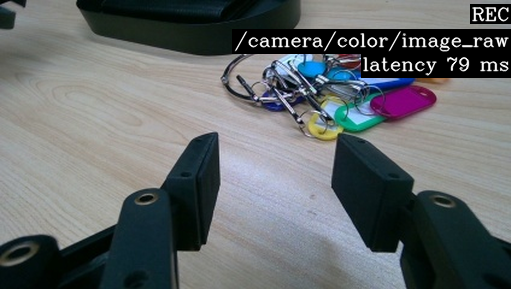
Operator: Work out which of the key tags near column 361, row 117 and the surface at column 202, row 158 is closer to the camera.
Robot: surface at column 202, row 158
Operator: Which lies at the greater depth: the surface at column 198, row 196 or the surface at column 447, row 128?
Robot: surface at column 447, row 128
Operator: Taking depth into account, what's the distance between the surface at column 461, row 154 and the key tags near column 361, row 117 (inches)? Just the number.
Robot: 2
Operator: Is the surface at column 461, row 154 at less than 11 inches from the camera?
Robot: Yes
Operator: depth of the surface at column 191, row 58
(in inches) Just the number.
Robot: 10
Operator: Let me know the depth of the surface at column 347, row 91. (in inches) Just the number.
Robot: 7
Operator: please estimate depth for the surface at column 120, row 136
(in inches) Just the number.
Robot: 7
